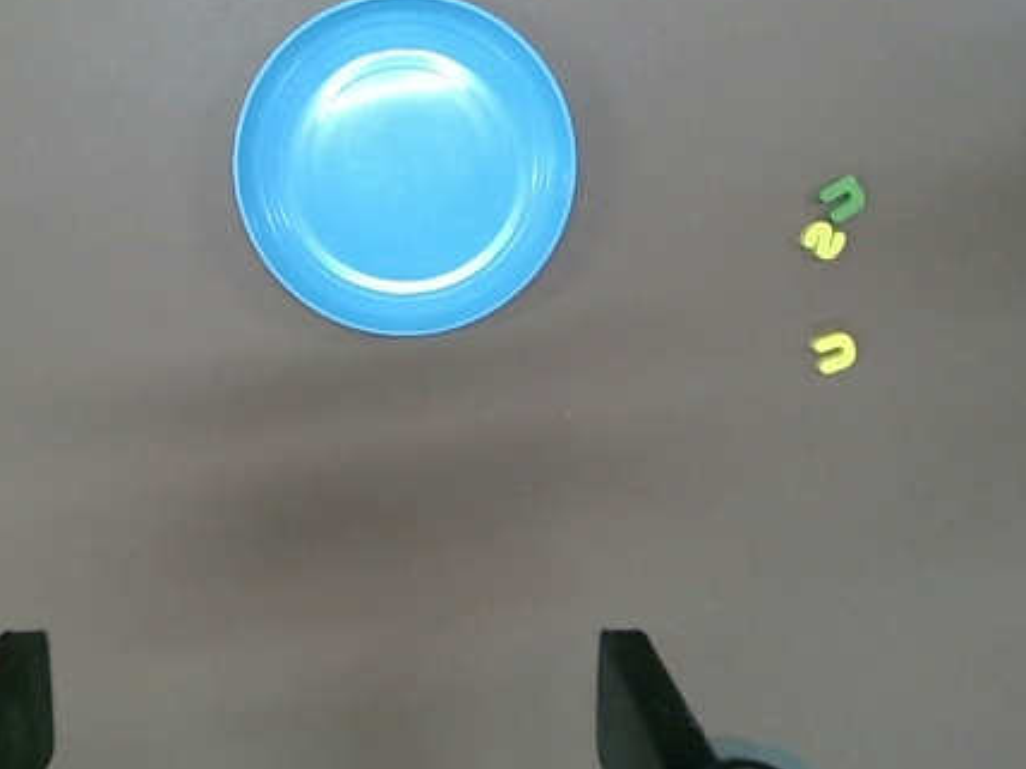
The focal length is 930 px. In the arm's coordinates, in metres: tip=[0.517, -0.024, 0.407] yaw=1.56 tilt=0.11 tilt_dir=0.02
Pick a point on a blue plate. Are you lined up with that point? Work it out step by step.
Blue plate: at (403, 140)
Going straight down, the gripper lands at: (366, 273)
Gap right in the picture ≈ 0.023 m
Gap up in the picture ≈ 0.079 m
Picture right, in the arm's axes = (cos(yaw), sin(yaw)) = (cos(1.56), sin(1.56)) = (0.011, 1.000)
Picture up, in the arm's axes = (-sin(yaw), cos(yaw)) = (-1.000, 0.011)
Move = gap right × picture right + gap up × picture up = 0.023 × (0.011, 1.000) + 0.079 × (-1.000, 0.011) = (-0.079, 0.024) m
New position = tip + move = (0.517, -0.024) + (-0.079, 0.024) = (0.438, 0.000) m
Distance to move = √((-0.079)² + 0.024²) = 0.083 m
Lined up (within 0.02 m)? 0.083 ≥ 0.02, so no
